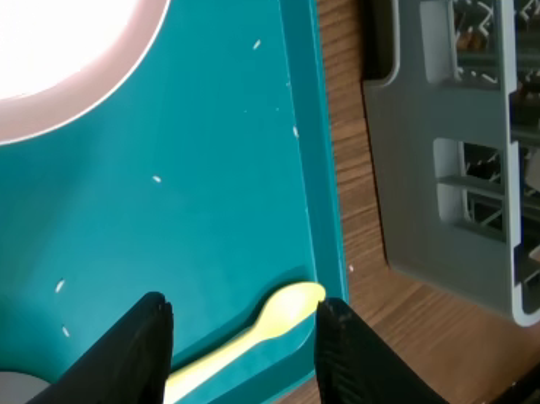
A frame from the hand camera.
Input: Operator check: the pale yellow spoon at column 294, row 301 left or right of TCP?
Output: right
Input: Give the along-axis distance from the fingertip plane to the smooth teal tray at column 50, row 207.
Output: 5 inches
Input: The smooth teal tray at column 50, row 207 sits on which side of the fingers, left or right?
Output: left
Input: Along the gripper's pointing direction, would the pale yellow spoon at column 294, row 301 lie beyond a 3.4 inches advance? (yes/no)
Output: yes
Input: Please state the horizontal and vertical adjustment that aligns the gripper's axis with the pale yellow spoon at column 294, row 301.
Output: right: 1 inch, down: 6 inches
